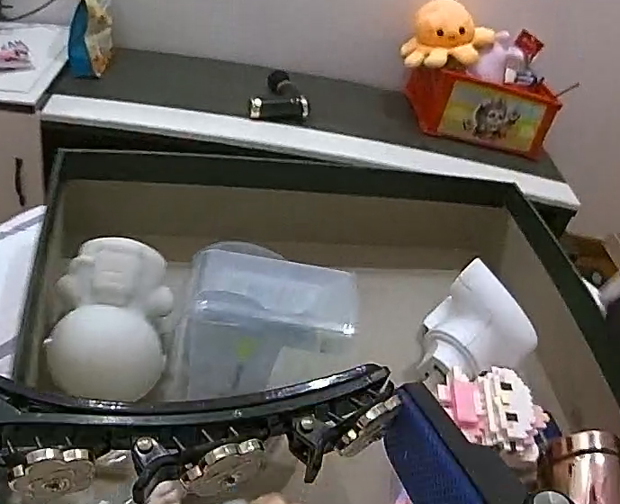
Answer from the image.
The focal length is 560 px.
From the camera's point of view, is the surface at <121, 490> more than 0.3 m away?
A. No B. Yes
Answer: A
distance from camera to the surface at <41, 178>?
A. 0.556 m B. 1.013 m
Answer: B
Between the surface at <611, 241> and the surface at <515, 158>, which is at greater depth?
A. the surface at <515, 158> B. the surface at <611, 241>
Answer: B
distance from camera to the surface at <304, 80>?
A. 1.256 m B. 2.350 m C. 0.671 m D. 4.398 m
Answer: A
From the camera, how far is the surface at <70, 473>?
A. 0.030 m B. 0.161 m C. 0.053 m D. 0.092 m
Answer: D
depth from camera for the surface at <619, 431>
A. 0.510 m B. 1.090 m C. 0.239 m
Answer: C
